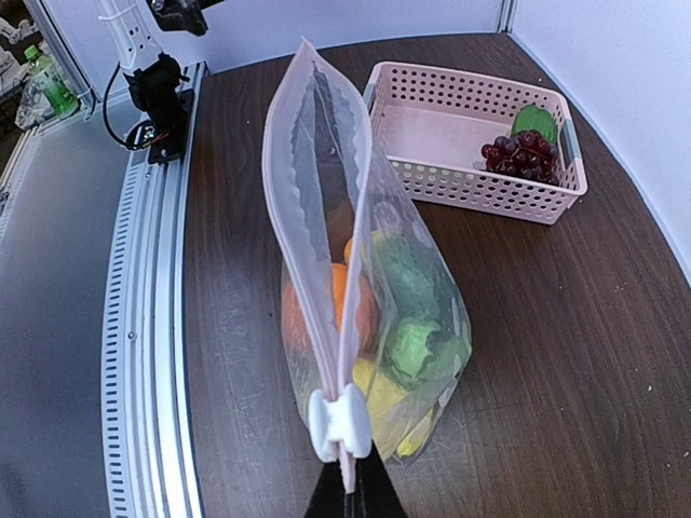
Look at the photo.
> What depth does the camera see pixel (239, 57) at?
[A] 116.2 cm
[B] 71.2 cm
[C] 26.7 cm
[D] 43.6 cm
B
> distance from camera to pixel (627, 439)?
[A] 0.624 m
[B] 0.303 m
B
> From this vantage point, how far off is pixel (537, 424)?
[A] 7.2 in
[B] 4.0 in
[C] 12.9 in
C
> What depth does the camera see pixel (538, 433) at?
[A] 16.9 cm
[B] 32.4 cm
B
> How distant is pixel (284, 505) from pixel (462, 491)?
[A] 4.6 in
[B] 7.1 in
B
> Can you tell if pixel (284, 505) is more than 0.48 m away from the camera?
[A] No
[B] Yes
A
